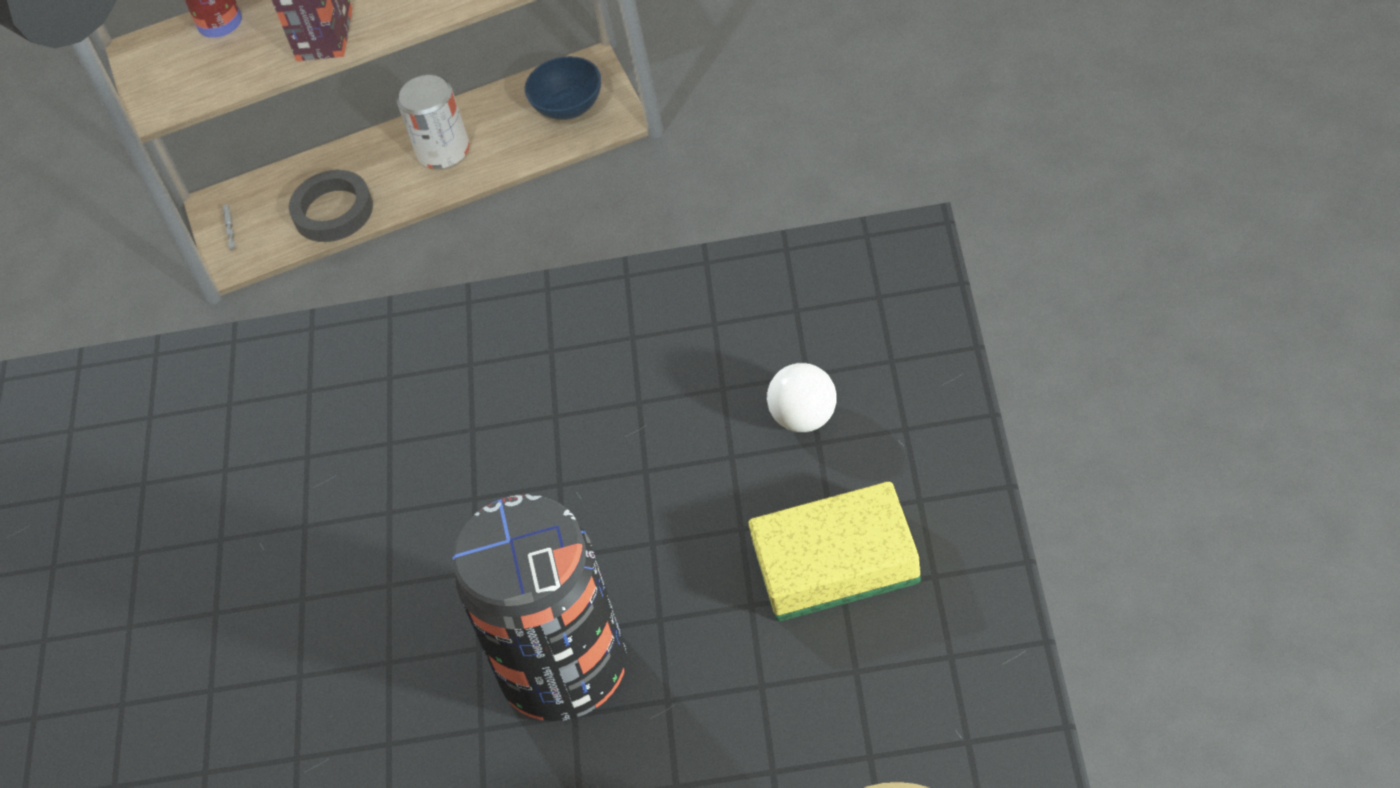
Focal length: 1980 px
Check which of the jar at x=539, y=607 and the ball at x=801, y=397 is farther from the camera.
ball
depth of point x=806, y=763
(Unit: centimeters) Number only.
107.9
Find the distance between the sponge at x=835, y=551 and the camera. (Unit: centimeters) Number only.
112.5
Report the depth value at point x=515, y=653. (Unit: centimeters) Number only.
105.3
